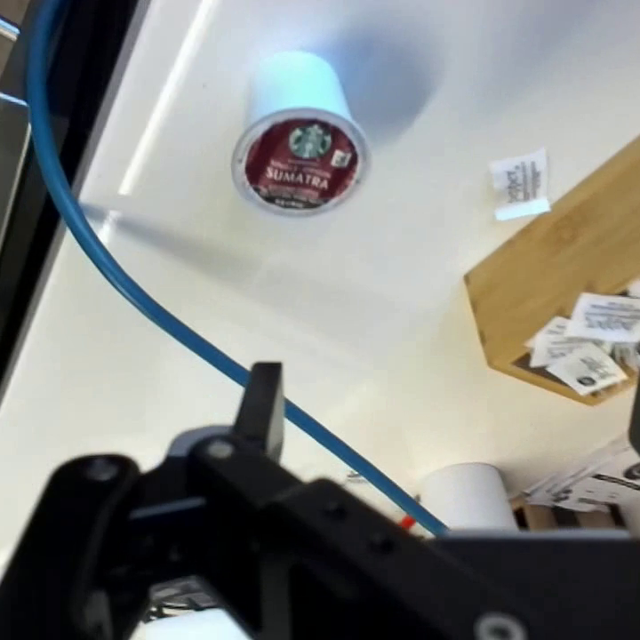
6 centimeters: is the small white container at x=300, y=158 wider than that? nope
